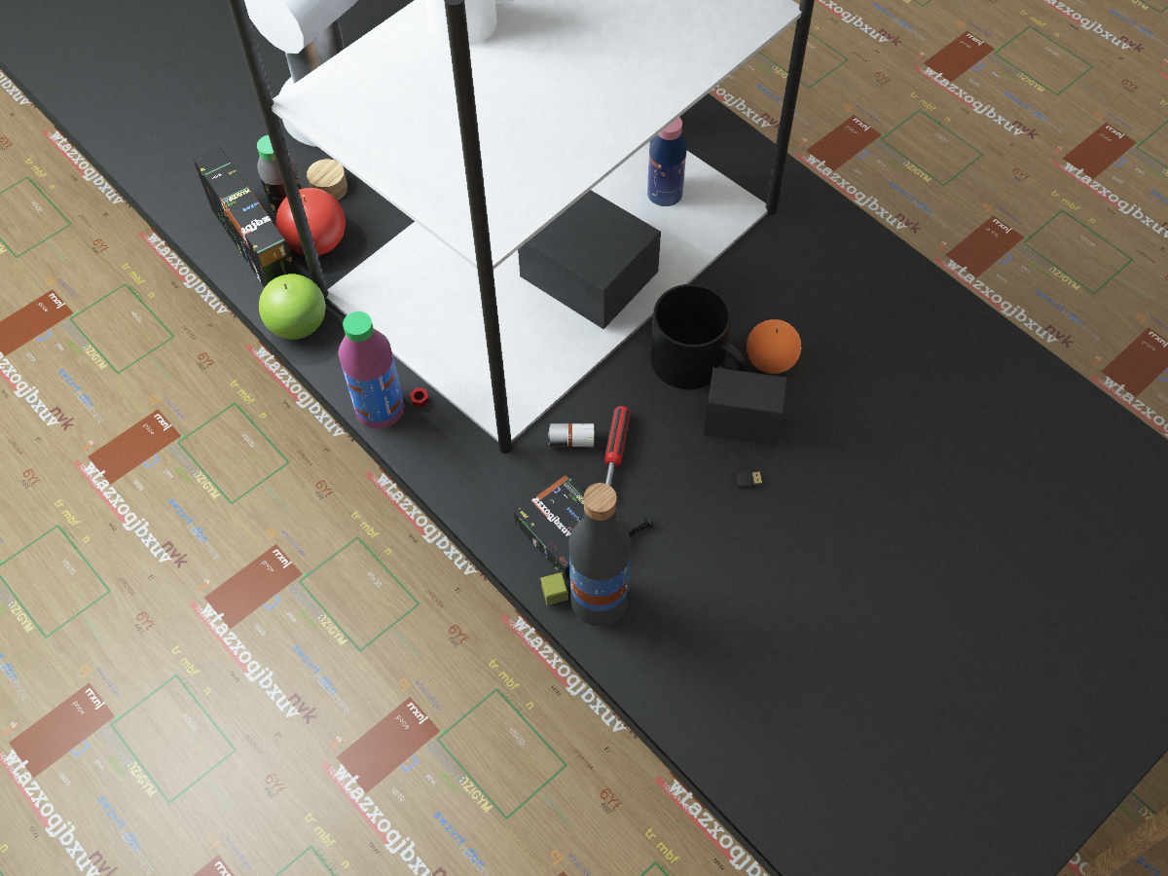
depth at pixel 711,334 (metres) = 1.6
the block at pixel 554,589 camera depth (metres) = 1.4
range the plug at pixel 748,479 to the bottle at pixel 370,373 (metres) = 0.4
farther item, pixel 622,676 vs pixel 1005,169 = pixel 1005,169
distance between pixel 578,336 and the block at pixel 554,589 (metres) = 0.3
